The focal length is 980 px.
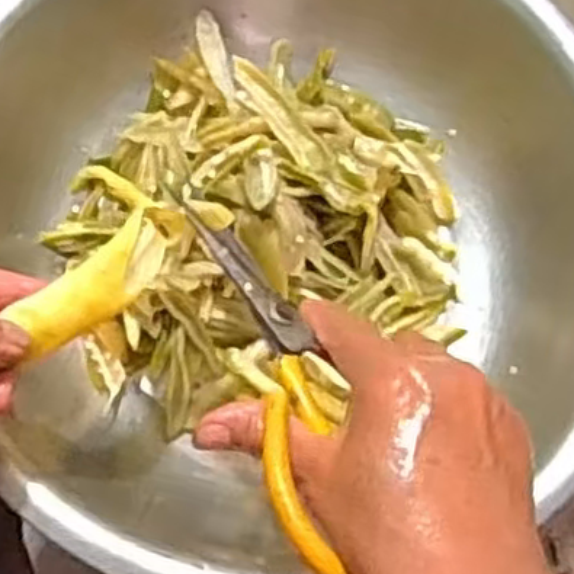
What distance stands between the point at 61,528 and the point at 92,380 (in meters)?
0.110

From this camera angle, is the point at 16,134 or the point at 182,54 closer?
the point at 16,134

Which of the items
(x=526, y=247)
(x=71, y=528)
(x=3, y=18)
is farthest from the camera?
(x=526, y=247)

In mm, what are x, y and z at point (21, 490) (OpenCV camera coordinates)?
(-111, 84, 422)

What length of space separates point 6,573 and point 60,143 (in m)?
0.223

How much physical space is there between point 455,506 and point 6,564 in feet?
0.818

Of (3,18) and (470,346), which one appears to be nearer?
(3,18)

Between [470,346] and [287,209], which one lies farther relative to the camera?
[470,346]

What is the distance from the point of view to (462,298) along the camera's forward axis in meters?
0.566

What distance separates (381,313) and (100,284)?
18.8 centimetres

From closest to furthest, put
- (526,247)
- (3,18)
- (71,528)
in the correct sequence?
(71,528) → (3,18) → (526,247)

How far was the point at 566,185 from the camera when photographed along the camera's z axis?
20.74 inches

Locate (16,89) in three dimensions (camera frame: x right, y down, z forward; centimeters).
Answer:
(-13.9, -10.1, 49.4)

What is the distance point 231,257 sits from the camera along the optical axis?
421 millimetres

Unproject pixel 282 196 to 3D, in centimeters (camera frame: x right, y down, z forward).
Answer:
(-0.2, -4.6, 49.7)

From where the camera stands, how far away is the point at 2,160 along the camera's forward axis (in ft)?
1.650

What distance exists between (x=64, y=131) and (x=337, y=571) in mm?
296

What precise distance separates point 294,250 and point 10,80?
16.8cm

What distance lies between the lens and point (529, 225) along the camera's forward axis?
0.542 m

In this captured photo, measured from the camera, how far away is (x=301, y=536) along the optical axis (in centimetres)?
36.2

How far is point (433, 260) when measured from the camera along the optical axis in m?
0.551

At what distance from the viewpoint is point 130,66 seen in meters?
0.551

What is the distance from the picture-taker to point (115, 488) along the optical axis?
0.531 meters
